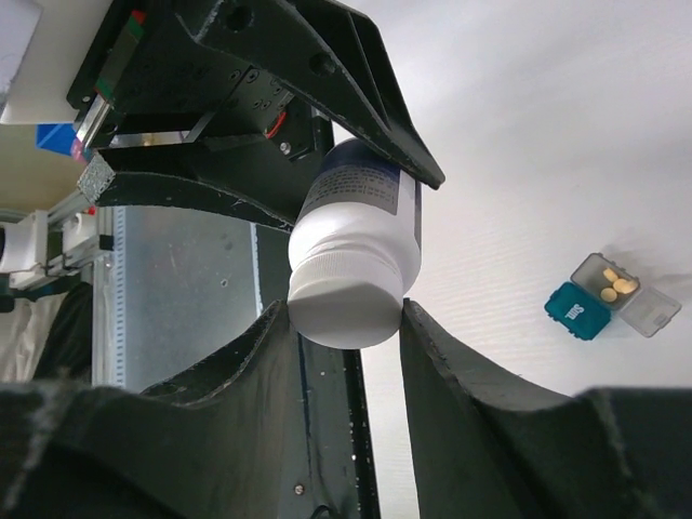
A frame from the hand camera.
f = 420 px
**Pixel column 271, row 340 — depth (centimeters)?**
10.8

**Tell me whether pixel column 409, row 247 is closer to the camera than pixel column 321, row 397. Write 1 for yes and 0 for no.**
1

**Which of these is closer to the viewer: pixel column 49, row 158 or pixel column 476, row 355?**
pixel column 476, row 355

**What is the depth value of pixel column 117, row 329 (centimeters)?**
74.0

